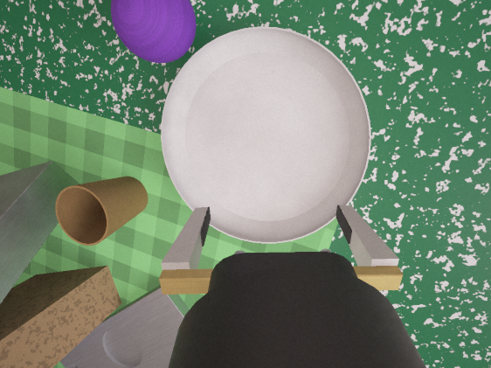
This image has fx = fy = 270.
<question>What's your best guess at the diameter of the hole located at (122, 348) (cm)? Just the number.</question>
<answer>5.2</answer>
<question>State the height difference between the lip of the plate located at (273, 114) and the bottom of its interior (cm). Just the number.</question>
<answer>1.6</answer>
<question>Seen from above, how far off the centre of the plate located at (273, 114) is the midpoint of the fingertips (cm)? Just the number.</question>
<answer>4.2</answer>
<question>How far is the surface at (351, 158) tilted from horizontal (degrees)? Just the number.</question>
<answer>29</answer>
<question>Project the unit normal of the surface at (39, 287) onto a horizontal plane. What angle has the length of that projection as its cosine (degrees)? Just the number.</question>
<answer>0</answer>
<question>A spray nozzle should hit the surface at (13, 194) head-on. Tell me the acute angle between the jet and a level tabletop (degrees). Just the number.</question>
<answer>33</answer>
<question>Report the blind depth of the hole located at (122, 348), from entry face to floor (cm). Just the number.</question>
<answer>0.3</answer>
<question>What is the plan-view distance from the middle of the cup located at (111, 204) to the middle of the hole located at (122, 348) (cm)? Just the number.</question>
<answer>17.9</answer>
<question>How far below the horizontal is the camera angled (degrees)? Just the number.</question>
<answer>67</answer>
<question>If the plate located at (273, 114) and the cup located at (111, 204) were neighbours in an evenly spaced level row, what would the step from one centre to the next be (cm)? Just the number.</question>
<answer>14.5</answer>
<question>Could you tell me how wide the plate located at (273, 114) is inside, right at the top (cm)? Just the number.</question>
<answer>16.1</answer>
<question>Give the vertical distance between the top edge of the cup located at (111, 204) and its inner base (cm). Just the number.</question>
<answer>5.1</answer>
